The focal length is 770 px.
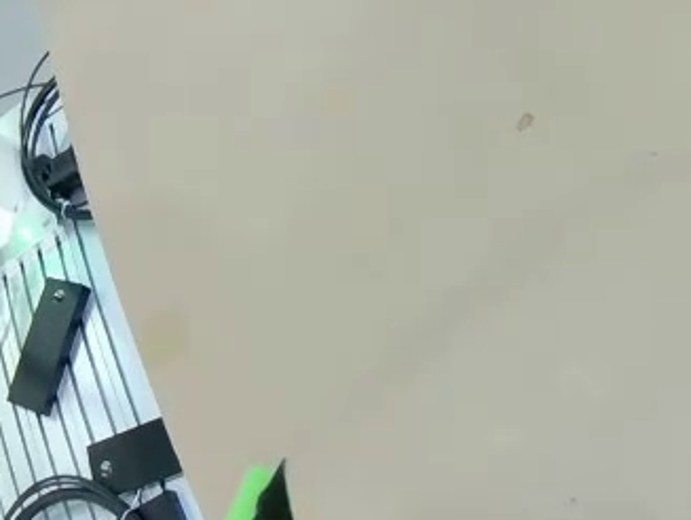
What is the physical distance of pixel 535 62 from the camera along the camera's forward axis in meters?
0.58

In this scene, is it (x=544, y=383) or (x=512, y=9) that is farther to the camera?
(x=512, y=9)

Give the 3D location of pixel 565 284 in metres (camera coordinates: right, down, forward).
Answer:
(0.150, 0.017, 0.503)

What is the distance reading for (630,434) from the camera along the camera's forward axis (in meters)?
0.45

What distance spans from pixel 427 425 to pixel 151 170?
13.38 inches

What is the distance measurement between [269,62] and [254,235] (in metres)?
0.17

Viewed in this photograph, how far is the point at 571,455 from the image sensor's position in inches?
18.06

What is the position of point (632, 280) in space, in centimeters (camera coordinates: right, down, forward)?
(19.5, 1.4, 48.8)

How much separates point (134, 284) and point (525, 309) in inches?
12.66

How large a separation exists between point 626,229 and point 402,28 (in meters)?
0.27

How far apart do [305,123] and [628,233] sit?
27.9cm

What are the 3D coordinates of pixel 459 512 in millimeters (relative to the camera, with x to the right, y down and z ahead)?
(71, 164, 467)

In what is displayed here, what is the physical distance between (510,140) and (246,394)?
0.27 metres

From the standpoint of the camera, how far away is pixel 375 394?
1.695 feet

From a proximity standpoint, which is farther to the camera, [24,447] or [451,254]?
[24,447]

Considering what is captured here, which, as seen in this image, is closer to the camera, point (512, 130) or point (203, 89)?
point (512, 130)

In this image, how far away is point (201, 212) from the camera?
62.4 cm

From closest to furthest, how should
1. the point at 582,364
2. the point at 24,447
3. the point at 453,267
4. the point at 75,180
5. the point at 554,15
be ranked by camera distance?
the point at 582,364 → the point at 453,267 → the point at 554,15 → the point at 24,447 → the point at 75,180

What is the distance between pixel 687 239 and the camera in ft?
1.59

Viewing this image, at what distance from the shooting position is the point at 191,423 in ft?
1.82

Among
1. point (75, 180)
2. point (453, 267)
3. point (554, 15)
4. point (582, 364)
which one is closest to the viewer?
point (582, 364)

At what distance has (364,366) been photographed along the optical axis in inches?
20.75

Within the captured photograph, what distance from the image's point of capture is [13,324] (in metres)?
0.84
